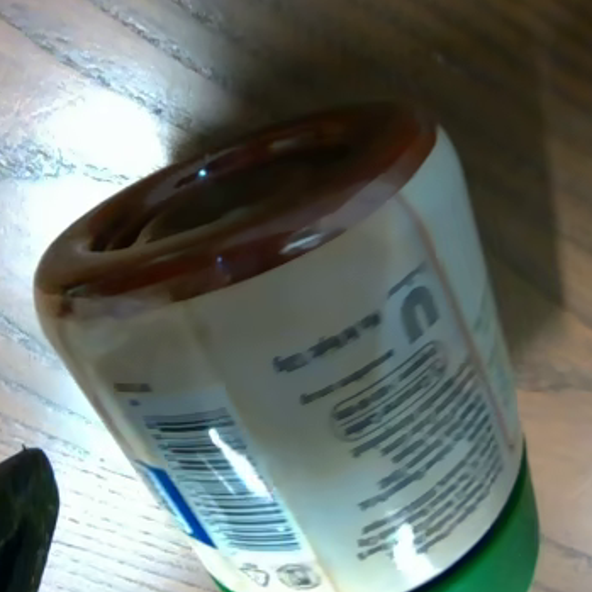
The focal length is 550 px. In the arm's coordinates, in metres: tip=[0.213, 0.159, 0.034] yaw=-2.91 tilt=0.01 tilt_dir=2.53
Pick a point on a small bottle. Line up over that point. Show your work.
Small bottle: pixel (312, 377)
Going straight down, the gripper lands at: (321, 491)
Error right in the image ≈ -0.001 m
Error up in the image ≈ 0.031 m
Image right, in the arm's axes = (cos(yaw), sin(yaw)) = (cos(-2.91), sin(-2.91)) = (-0.973, -0.230)
Image up, in the arm's axes = (-sin(yaw), cos(yaw)) = (0.230, -0.973)
Move = error right × image right + error up × image up = -0.001 × (-0.973, -0.230) + 0.031 × (0.230, -0.973) = (0.008, -0.030) m
Target = tip + move = (0.213, 0.159) + (0.008, -0.030) = (0.221, 0.129) m
Length of the move = √(0.008² + (-0.030)²) = 0.031 m
Lined up before moving (within 0.02 m)? 0.031 ≥ 0.02, so no
